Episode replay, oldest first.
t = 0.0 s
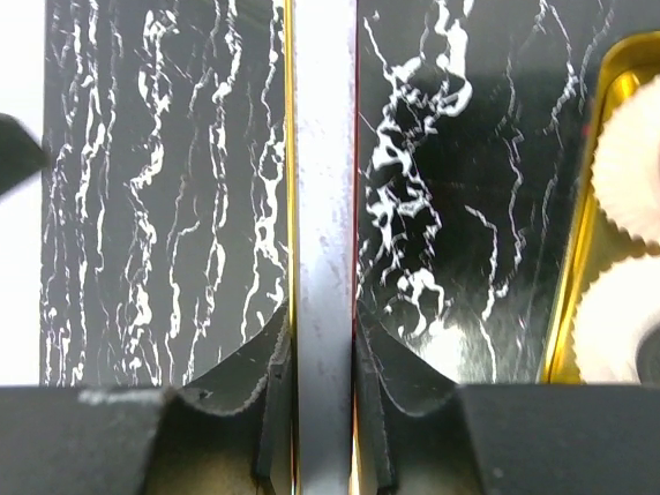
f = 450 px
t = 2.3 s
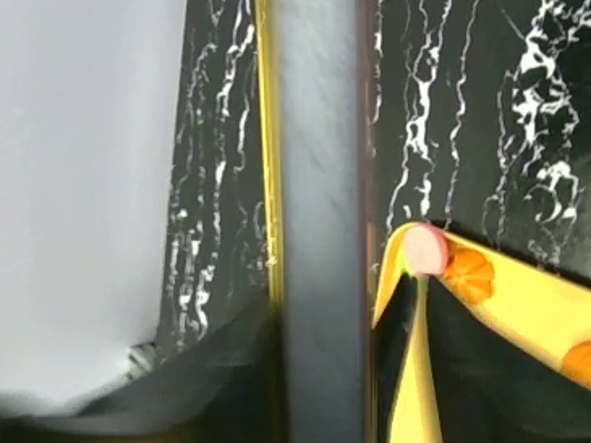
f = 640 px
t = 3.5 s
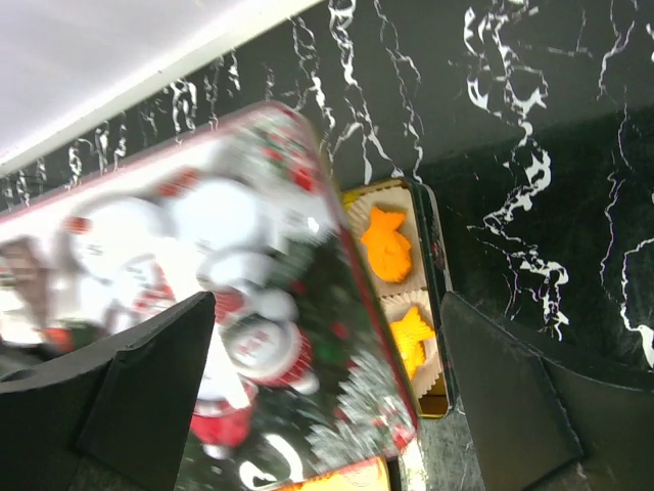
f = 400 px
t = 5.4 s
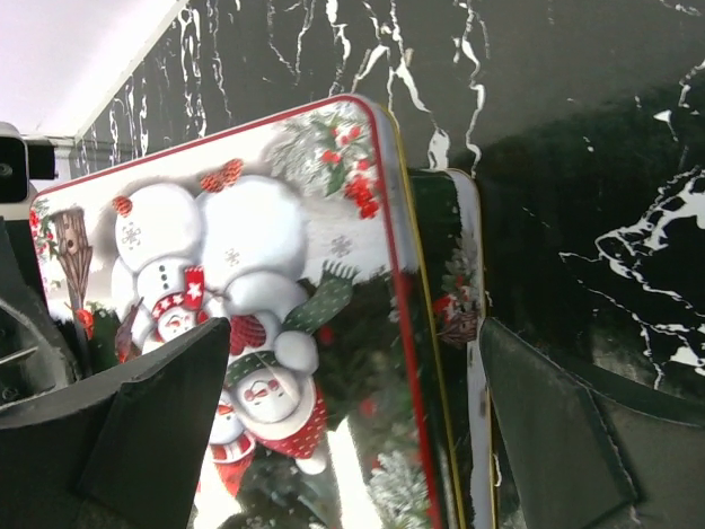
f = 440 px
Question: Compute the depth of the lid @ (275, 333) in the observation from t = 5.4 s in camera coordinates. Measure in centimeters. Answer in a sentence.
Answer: The camera is separated from the lid @ (275, 333) in the observation from t = 5.4 s by 14.1 cm.

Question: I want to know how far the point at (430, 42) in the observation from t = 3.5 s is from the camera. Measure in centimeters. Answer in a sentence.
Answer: The distance between the lens and the point at (430, 42) in the observation from t = 3.5 s is 31.9 cm.

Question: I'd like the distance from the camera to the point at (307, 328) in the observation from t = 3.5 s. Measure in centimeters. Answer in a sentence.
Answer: The distance between the lens and the point at (307, 328) in the observation from t = 3.5 s is 17.0 cm.

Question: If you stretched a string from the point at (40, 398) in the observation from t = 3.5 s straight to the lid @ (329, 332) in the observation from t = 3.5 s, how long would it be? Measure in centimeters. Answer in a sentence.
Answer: Measured in 3D, the distance from the point at (40, 398) in the observation from t = 3.5 s to the lid @ (329, 332) in the observation from t = 3.5 s is 11.8 cm.

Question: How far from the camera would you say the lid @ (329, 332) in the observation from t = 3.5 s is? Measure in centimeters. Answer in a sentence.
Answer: From the look of it, the lid @ (329, 332) in the observation from t = 3.5 s is 17.0 cm from the camera.

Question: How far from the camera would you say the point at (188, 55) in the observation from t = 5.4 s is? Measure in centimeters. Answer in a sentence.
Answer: The estimated depth of the point at (188, 55) in the observation from t = 5.4 s from the camera is 37.4 cm.

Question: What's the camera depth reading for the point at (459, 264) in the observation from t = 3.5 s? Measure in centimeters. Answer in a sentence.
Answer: The picture puts the point at (459, 264) in the observation from t = 3.5 s at a depth of 31.2 cm.

